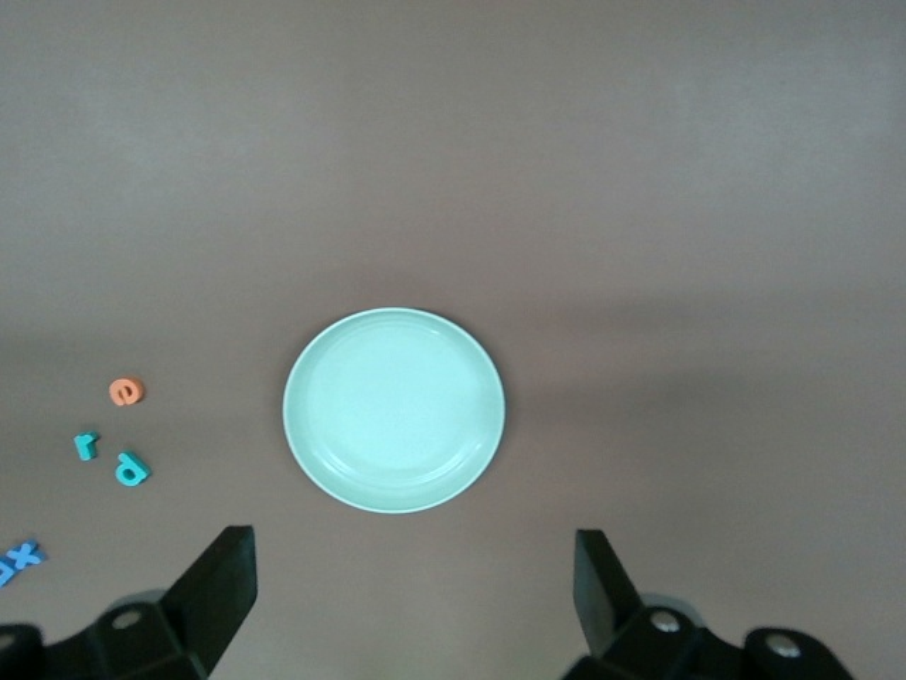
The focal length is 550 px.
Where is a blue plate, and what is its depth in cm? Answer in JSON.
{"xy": [394, 410], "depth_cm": 51.7}
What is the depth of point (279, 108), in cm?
45.0
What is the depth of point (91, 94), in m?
0.440
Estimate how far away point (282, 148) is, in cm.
45.7
